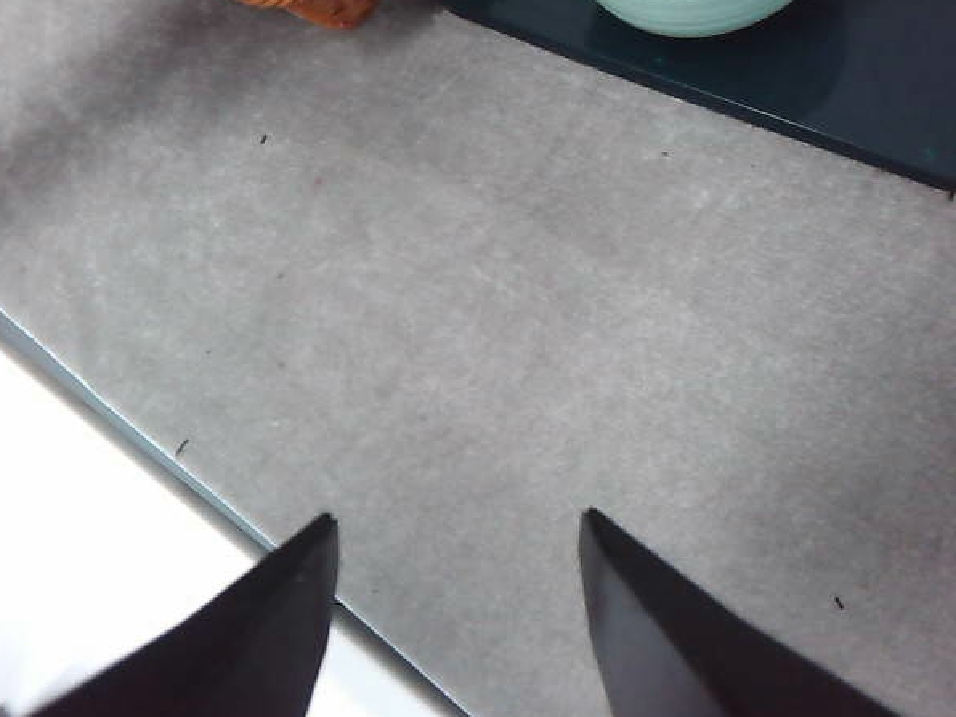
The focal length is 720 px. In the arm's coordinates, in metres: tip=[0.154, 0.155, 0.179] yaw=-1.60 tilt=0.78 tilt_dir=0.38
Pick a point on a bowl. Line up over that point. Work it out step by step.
Bowl: at (690, 4)
Where the gripper would land: (612, 576)
Offset right in the image ≈ 0.049 m
Offset up in the image ≈ 0.188 m
Image right, in the arm's axes = (cos(yaw), sin(yaw)) = (cos(-1.60), sin(-1.60)) = (-0.029, -1.000)
Image up, in the arm's axes = (-sin(yaw), cos(yaw)) = (1.000, -0.029)
Move = offset right × image right + offset up × image up = 0.049 × (-0.029, -1.000) + 0.188 × (1.000, -0.029) = (0.187, -0.054) m
New position = tip + move = (0.154, 0.155) + (0.187, -0.054) = (0.341, 0.101) m
Distance to move = √(0.187² + (-0.054)²) = 0.195 m
Lined up before moving (within 0.02 m)? 0.195 ≥ 0.02, so no
